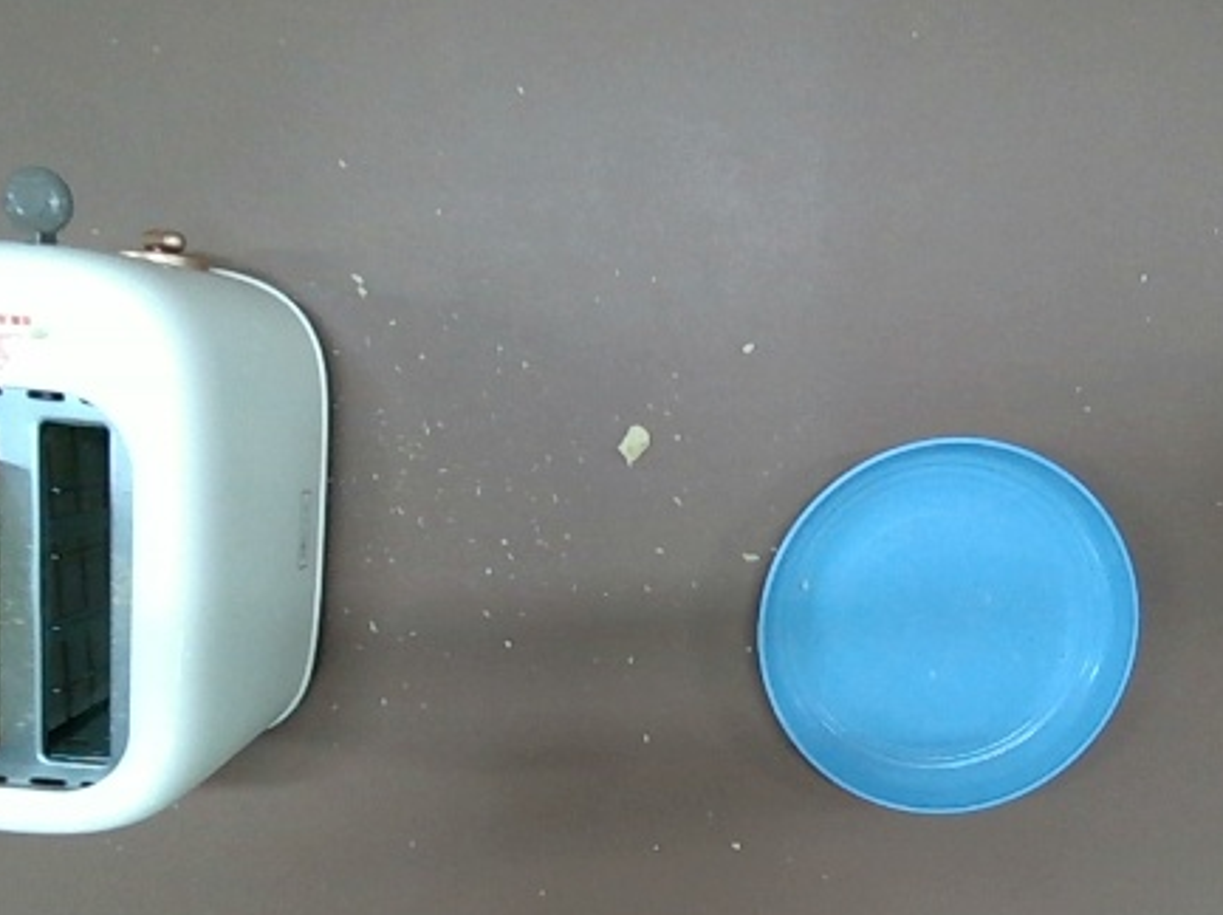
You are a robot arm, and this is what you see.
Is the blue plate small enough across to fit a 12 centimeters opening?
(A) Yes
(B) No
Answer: B
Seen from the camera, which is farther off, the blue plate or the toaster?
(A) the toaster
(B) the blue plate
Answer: B
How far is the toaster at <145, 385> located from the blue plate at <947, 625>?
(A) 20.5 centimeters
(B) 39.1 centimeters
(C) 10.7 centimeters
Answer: B
